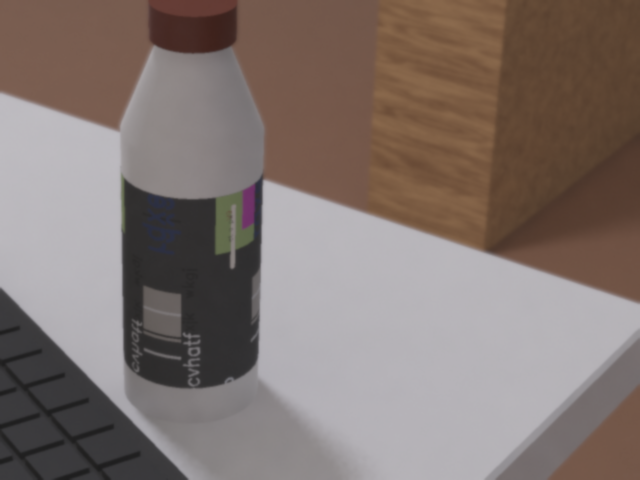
camera to the bottle @ (191, 220) distance pls
Roughly is fine. Reply in plain English. -> Relative to the camera, the bottle @ (191, 220) sits at a depth of 614 mm.
camera to pixel (56, 147) distance pls
Roughly is fine. Reply in plain English. -> Relative to the camera, pixel (56, 147) sits at a depth of 855 mm.
camera to pixel (493, 364) distance pls
Roughly is fine. Reply in plain English. -> Relative to the camera, pixel (493, 364) sits at a depth of 697 mm.
